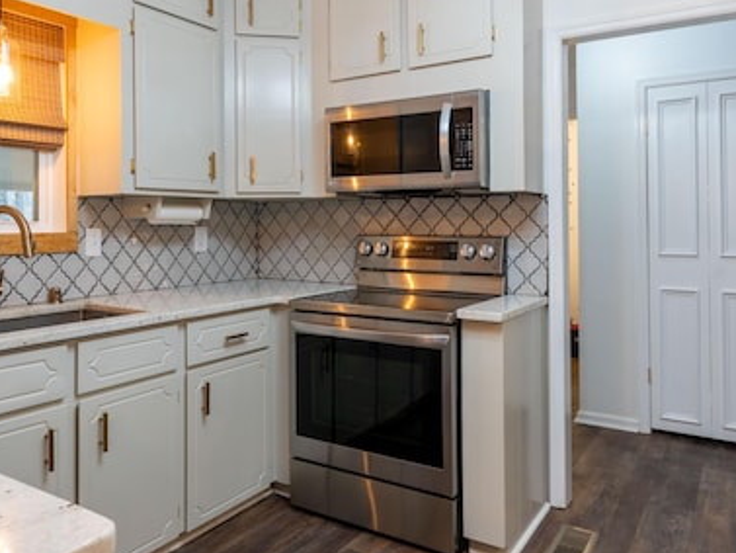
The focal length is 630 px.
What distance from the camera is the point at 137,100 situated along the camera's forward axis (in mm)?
2482

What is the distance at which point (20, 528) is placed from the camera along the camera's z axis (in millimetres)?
662

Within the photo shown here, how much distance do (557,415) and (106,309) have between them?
192 cm

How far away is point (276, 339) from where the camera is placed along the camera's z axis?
279cm

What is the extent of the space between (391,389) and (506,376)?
44cm

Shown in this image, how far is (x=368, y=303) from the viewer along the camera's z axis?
2.66 m

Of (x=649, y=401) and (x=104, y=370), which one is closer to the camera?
(x=104, y=370)

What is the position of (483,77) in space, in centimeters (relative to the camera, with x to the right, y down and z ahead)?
(47, -82, 257)

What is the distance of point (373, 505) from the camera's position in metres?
2.56

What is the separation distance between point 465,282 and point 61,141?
186 cm

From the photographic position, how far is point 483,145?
250 centimetres

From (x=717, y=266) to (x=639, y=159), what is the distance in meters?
0.70

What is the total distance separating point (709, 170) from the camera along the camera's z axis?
3.53m

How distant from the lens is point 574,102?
3.91 m

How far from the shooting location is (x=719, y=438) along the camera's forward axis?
3.63m

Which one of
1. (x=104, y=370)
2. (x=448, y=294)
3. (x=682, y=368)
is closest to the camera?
(x=104, y=370)

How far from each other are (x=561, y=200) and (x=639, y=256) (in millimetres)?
1182

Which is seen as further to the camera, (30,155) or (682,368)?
(682,368)

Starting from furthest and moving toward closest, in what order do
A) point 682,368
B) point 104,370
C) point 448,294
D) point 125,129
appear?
point 682,368 > point 448,294 > point 125,129 > point 104,370

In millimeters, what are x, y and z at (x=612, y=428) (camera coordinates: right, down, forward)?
(1401, 869, 3869)

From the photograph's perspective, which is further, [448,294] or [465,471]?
[448,294]

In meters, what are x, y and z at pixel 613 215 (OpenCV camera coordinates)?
(1.42, -0.36, 3.77)

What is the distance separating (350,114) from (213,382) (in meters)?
1.28
